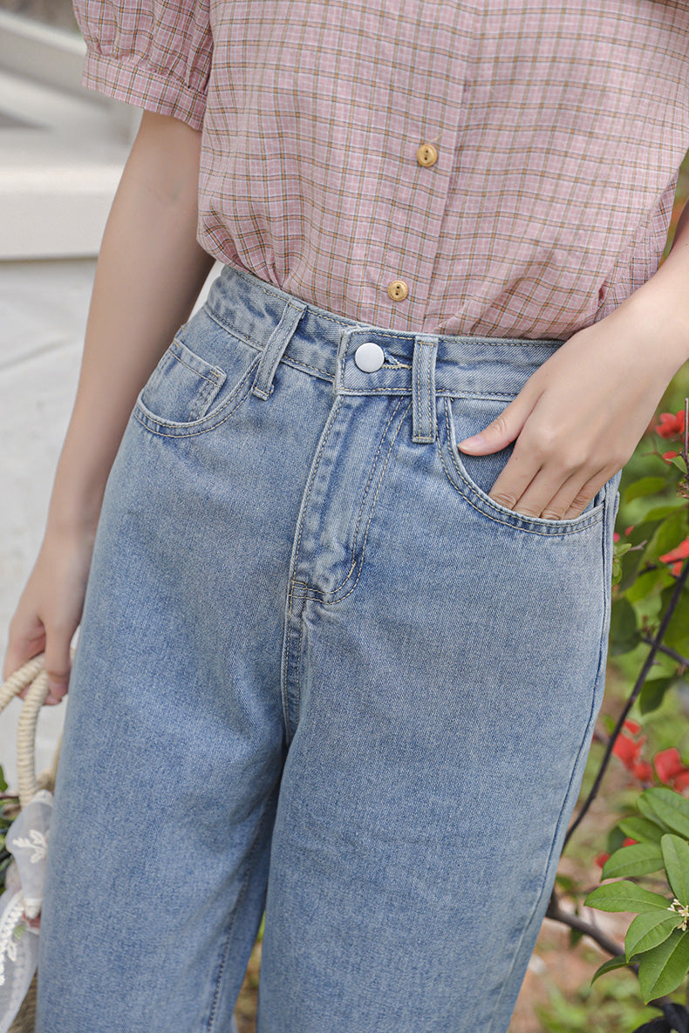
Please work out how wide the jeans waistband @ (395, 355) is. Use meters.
~0.041 meters
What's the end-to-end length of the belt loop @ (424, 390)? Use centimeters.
~6.5 centimeters
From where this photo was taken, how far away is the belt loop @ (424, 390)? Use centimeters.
~74.7 centimeters
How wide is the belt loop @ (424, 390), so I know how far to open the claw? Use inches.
~0.6 inches
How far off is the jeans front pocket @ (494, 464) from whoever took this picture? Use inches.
~29.5 inches
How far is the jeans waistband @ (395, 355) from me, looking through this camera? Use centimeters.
~75.8 centimeters
